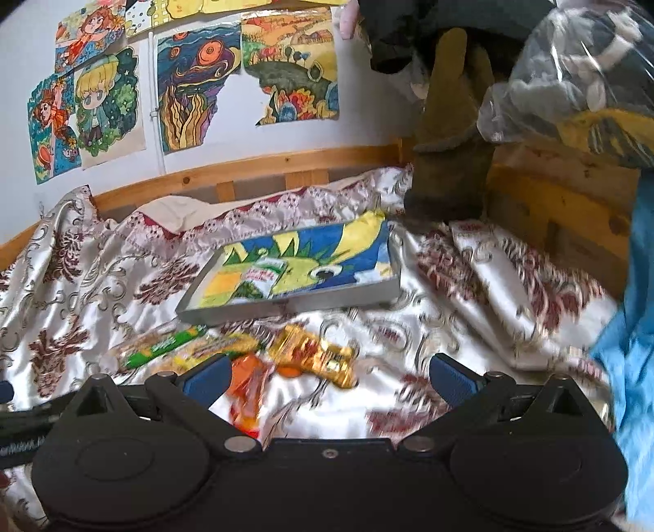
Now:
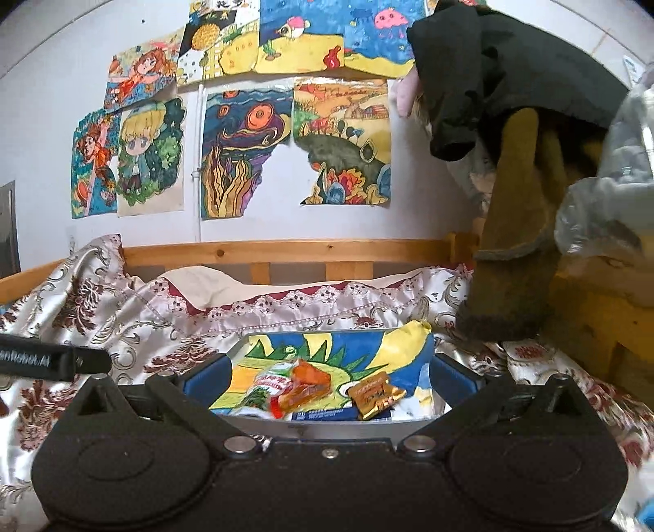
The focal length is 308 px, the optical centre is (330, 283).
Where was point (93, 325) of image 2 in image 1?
[79, 272]
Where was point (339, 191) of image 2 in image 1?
[291, 110]
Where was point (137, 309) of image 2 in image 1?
[118, 246]
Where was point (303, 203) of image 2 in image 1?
[258, 124]
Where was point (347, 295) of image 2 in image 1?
[307, 199]
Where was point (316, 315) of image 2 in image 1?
[281, 220]
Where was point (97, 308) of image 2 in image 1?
[80, 255]
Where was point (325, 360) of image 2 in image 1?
[295, 254]
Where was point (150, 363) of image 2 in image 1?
[138, 290]
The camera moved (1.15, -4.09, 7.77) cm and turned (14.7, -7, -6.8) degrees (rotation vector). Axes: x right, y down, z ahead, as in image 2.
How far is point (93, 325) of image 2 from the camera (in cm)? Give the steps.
Match in image 1: (79, 272)
Lens distortion: too large to triangulate
Estimated depth ≈ 54.4 cm
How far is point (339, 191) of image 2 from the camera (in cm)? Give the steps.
Match in image 1: (291, 110)
Lens distortion: too large to triangulate
Estimated depth ≈ 79.6 cm
